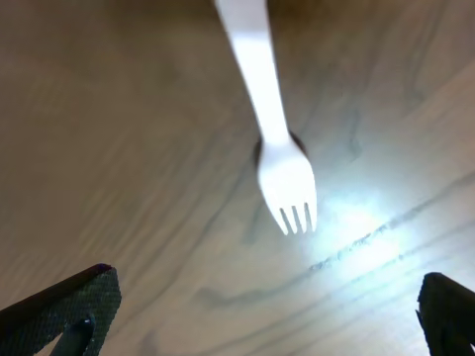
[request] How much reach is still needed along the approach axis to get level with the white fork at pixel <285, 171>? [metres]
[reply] 0.071
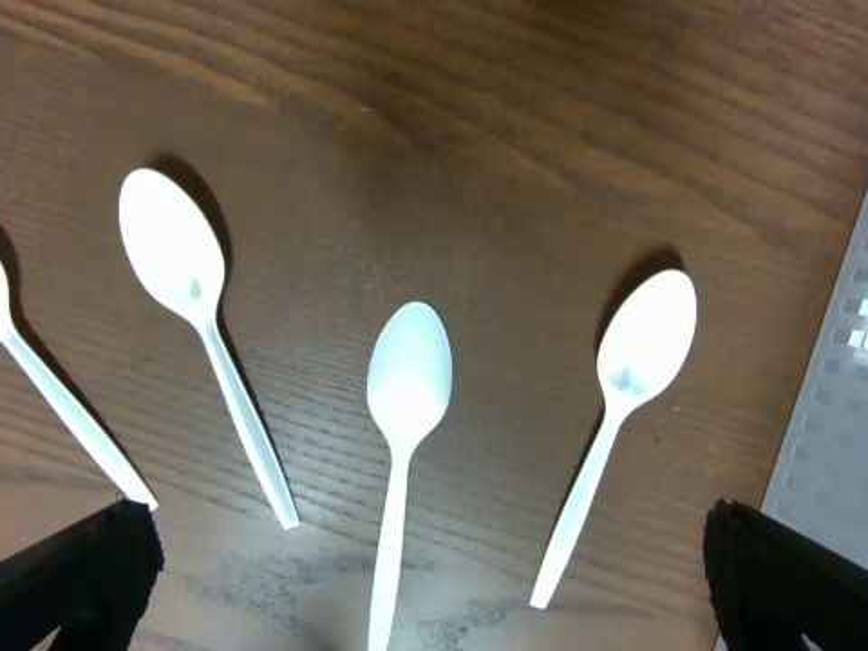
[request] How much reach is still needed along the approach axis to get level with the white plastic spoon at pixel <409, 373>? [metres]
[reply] 0.153
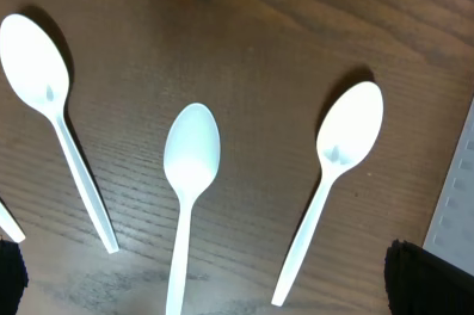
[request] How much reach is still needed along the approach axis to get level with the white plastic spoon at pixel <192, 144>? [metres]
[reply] 0.156
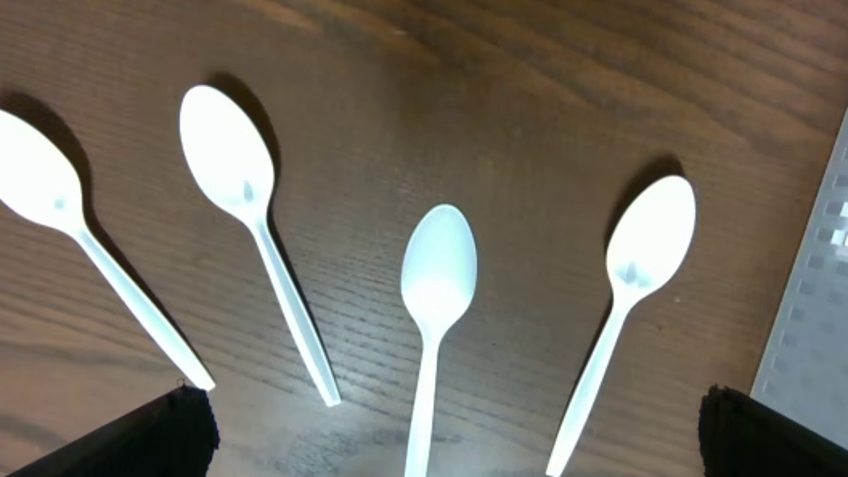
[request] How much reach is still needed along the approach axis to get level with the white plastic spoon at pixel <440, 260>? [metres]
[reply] 0.156
